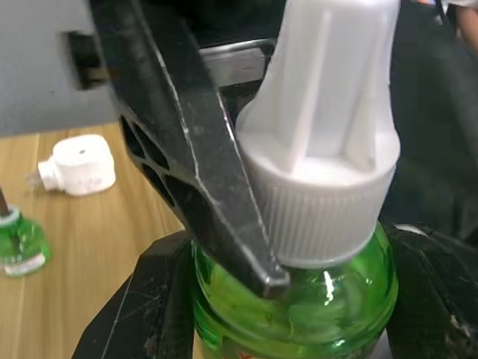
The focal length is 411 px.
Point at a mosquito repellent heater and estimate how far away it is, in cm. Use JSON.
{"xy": [75, 166], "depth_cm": 37.4}
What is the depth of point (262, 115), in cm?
6.0
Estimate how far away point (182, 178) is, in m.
0.07
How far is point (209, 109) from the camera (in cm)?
6.7
